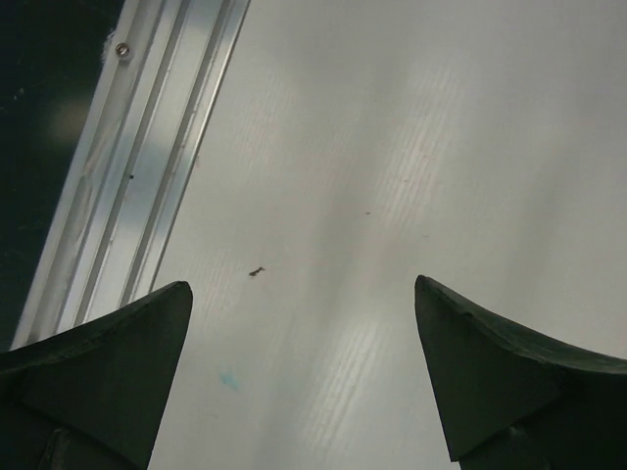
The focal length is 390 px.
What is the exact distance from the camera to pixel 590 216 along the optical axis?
0.275 meters

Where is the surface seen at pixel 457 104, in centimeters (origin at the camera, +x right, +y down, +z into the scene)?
(10.2, -9.6, 27.7)

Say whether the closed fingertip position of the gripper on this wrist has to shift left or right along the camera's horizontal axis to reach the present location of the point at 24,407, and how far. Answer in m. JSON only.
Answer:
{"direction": "left", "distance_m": 0.043}

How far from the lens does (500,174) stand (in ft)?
0.908

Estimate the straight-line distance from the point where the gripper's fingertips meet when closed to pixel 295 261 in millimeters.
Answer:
137

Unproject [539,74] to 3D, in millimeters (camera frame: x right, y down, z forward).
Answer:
(160, -116, 273)

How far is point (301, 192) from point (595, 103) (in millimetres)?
219

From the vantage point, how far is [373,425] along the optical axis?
286 millimetres

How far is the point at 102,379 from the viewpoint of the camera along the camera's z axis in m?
0.087

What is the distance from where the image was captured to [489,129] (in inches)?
10.88

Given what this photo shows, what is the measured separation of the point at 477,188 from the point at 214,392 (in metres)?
0.247

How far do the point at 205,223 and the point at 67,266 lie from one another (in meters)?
0.113

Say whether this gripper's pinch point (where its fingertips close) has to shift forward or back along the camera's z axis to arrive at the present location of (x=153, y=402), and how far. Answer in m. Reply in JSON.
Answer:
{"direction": "back", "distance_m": 0.035}

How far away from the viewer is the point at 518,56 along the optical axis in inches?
10.78

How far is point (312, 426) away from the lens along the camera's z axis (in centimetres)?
28.9

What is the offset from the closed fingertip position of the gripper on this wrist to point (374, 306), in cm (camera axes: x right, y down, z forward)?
(4.8, 3.1, 13.5)

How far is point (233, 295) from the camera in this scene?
289 mm

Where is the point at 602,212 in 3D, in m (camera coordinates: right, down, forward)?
(0.206, -0.018, 0.274)

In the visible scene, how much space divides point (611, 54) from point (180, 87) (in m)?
0.310

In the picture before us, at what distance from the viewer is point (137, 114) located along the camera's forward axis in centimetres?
28.8

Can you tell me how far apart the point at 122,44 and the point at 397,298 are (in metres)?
0.275

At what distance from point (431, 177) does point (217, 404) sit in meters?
0.233
